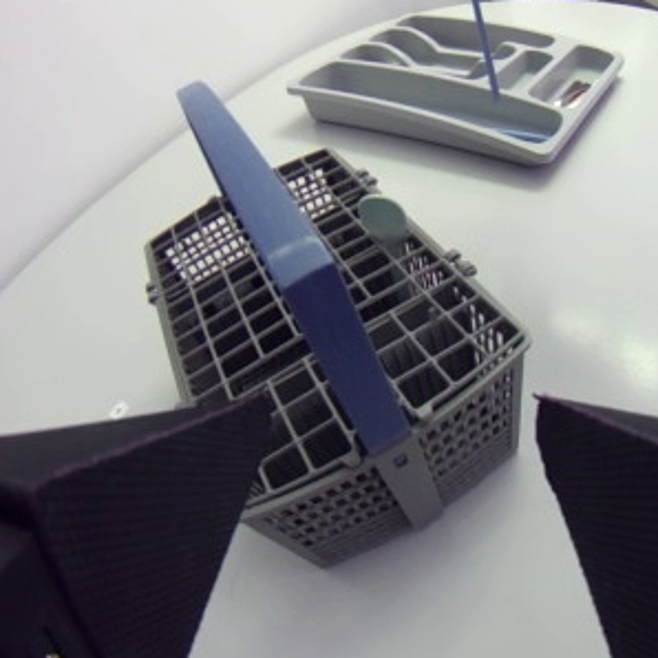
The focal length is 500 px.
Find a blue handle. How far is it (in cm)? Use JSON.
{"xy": [281, 235], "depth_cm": 13.7}
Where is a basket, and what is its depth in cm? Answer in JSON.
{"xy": [336, 493], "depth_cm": 20.2}
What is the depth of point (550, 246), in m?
0.405
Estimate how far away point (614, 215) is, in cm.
41.6
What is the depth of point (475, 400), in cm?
21.2
